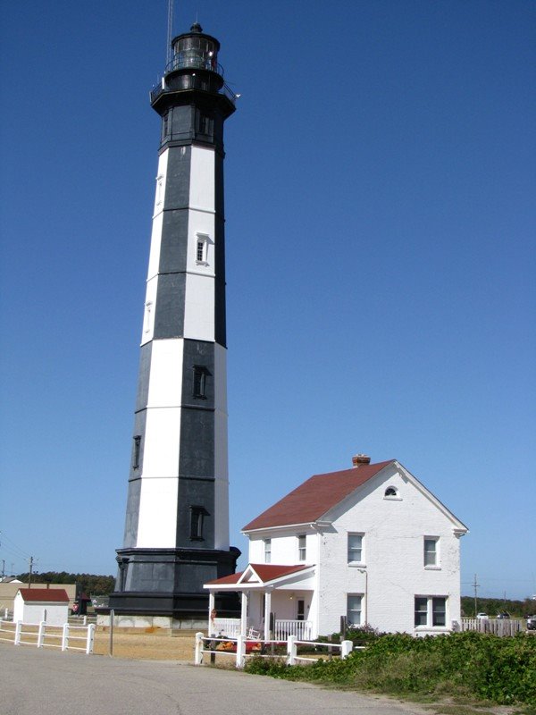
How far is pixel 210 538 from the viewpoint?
35.4 meters

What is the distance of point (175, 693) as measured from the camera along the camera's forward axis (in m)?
15.4

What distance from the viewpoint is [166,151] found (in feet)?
129

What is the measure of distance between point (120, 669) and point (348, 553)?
1245 centimetres

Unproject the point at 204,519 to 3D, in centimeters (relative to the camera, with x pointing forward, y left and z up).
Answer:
(3538, 253, -642)

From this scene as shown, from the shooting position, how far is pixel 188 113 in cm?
3947

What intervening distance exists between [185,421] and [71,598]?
4435 cm

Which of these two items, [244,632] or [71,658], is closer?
[71,658]

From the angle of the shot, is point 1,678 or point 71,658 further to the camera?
point 71,658

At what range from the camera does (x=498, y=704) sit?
1461 cm

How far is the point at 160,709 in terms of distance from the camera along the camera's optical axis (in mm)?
13305

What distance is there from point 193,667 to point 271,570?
8.34 m

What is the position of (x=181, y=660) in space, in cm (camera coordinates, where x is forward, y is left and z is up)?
(2445, 236, -828)

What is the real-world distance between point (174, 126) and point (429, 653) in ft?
92.9

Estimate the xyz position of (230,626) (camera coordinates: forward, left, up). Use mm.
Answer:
(30156, 1252, -9065)

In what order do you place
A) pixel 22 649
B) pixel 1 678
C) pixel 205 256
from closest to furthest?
pixel 1 678 < pixel 22 649 < pixel 205 256

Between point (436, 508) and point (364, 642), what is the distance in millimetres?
7014

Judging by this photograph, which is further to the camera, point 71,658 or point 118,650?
point 118,650

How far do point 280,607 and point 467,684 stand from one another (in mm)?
15669

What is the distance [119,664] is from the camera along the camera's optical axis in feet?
70.2

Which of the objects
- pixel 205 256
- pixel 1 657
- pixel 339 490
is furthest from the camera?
pixel 205 256

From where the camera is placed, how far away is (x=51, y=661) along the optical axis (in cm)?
2164

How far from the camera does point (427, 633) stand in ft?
102
